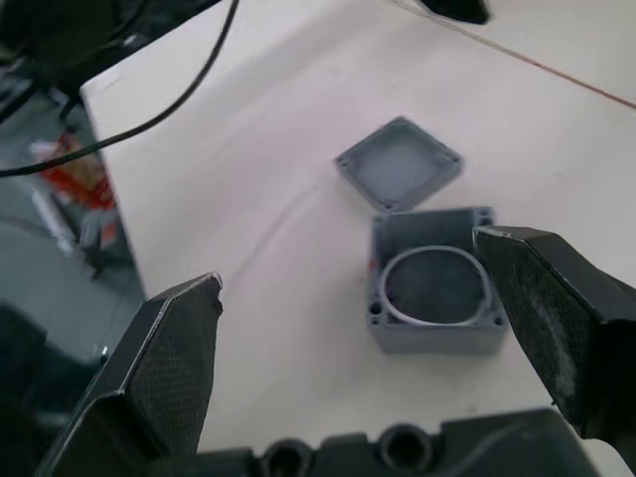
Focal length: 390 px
Q: the depth at the surface at (152,375)?
A: 67 mm.
Q: quick q: the box at (431,289) under 480 mm from the cam? Reply YES or NO.
A: YES.
Q: Compared to the surface at (135,352), how much farther from the lens is the surface at (393,131)?
A: 250 mm.
